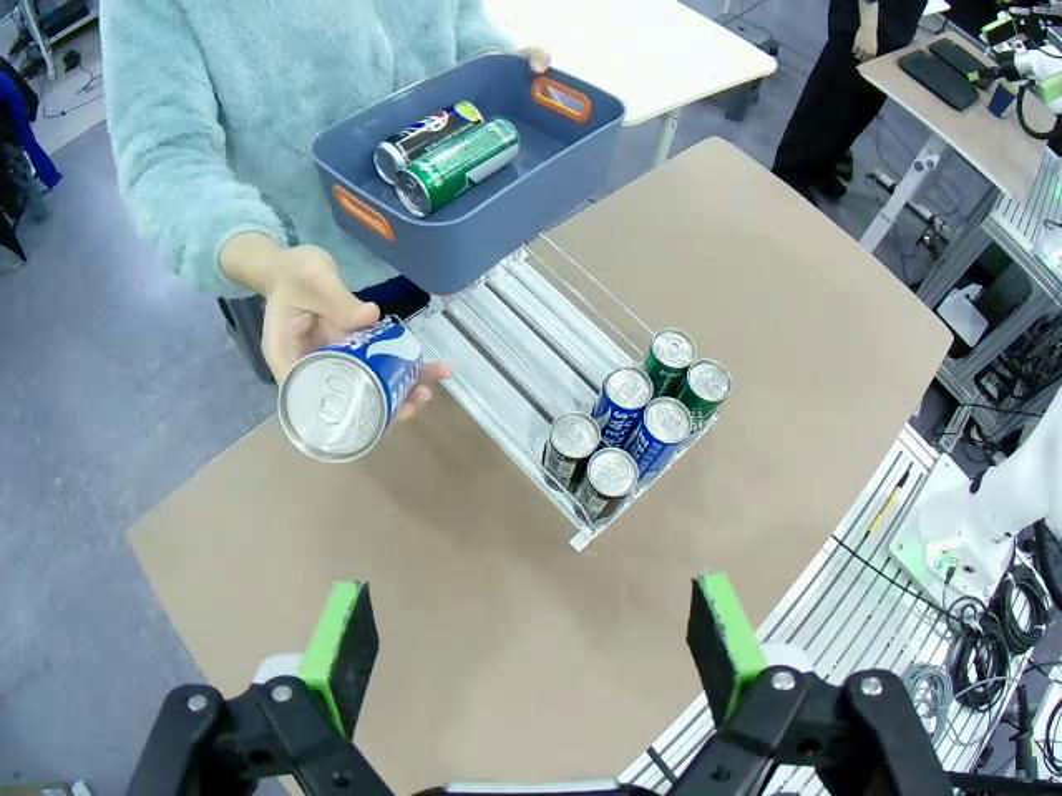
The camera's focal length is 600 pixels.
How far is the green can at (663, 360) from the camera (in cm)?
64.3
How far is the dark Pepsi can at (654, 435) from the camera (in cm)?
62.8
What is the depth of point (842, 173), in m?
2.378
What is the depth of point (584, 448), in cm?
59.6
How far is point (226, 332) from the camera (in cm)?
176.7
